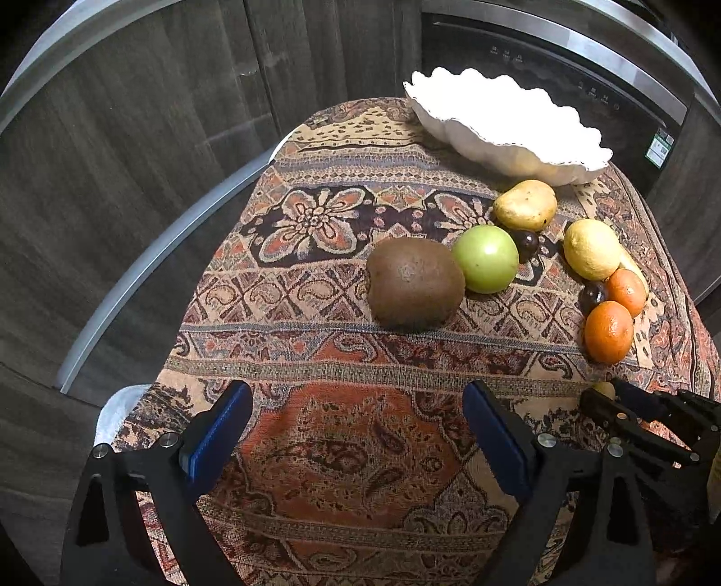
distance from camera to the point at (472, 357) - 169 mm.
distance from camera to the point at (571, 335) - 168 mm.
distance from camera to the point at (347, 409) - 160 mm.
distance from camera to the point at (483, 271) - 166 mm.
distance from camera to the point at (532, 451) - 61 mm.
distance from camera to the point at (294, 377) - 171 mm.
